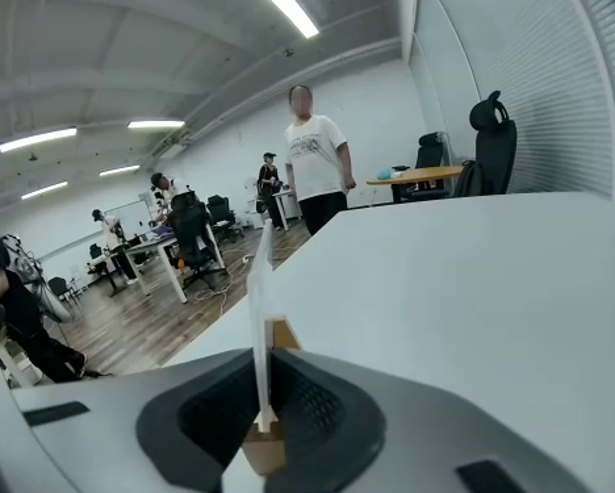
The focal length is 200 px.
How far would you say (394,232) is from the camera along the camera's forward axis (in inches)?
18.72

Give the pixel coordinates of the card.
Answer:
[263,317]

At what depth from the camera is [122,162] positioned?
4401 mm

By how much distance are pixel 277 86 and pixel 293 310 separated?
441.1 cm

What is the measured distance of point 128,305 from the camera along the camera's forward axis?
2302 millimetres

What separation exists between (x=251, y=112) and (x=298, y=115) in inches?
144.04

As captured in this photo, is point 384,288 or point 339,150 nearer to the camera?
point 384,288

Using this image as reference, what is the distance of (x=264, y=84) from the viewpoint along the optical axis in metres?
3.616

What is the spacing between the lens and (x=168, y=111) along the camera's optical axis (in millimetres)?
3805

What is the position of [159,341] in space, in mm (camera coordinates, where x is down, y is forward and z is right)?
(909, 1455, -1381)

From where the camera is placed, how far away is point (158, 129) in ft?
13.866

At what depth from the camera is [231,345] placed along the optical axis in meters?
0.223

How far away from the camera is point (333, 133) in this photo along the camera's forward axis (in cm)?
148.0

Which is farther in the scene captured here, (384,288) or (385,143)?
(385,143)

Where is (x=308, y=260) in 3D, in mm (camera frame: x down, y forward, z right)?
(31, 426, 2)

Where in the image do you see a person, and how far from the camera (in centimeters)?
[314,159], 153.0 centimeters

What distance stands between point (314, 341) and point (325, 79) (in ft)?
15.386

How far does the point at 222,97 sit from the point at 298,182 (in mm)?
4283

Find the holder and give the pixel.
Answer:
[264,451]
